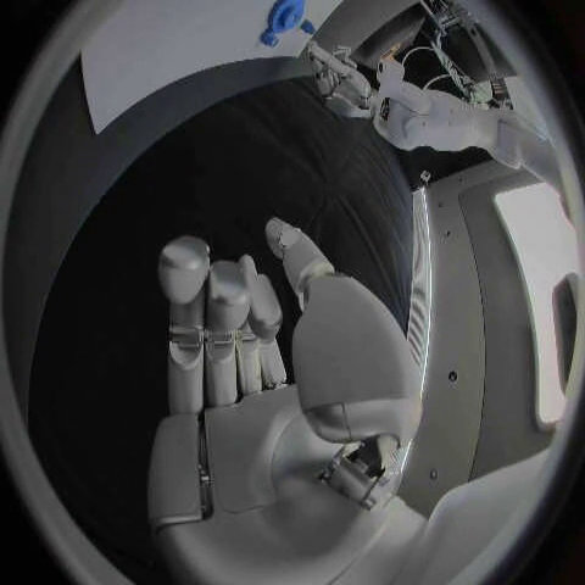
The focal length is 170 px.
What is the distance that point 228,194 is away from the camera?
23.19 inches

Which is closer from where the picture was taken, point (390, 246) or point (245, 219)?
point (245, 219)

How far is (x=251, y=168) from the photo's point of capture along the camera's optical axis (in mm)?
647

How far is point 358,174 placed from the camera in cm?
113.6

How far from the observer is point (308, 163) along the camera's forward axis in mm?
842

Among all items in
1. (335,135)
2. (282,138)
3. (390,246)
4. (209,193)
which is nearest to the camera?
(209,193)

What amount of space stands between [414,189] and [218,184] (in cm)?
305.3

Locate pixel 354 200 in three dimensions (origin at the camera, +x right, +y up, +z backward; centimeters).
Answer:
(48.1, 52.9, -107.0)

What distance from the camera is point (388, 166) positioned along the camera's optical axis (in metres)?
1.539

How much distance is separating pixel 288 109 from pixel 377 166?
108.4 centimetres

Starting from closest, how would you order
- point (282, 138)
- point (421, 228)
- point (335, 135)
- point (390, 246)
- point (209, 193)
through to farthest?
point (209, 193) < point (282, 138) < point (335, 135) < point (390, 246) < point (421, 228)

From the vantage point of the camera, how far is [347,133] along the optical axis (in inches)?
43.34

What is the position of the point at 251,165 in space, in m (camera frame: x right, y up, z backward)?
(-0.160, 0.454, -0.648)

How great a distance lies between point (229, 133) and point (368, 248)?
3.536 feet

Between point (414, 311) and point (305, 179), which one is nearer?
point (305, 179)

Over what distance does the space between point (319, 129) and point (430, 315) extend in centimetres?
185.1

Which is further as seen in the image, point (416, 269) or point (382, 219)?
point (416, 269)

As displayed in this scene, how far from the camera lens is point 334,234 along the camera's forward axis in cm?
93.6

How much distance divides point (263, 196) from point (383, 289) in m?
1.122

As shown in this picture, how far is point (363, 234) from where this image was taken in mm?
1116

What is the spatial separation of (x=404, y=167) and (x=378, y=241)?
1.835 m

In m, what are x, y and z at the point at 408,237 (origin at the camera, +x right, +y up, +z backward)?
(1.559, 0.565, -1.744)

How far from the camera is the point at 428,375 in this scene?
1264 mm
